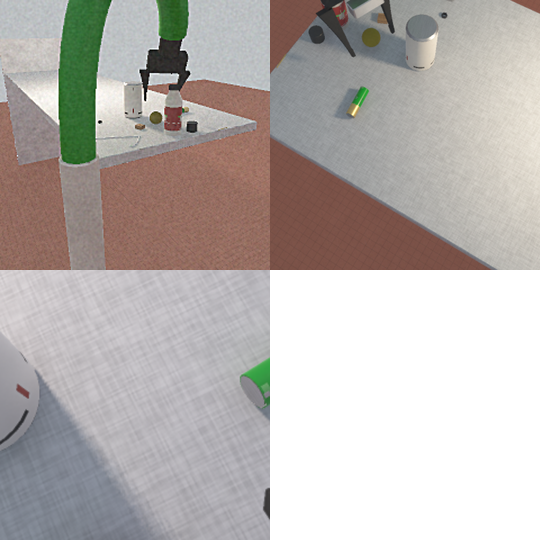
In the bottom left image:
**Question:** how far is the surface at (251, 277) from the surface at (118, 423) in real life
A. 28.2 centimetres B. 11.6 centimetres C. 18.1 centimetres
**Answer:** B.

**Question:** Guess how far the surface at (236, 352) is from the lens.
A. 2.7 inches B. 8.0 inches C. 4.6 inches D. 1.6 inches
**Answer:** B.

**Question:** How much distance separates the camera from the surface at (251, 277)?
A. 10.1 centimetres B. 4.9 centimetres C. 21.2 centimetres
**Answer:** C.

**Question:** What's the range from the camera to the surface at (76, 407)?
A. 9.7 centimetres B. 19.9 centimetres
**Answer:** B.

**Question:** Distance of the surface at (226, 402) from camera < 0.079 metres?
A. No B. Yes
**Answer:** A.

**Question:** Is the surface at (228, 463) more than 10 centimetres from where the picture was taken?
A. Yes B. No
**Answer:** A.

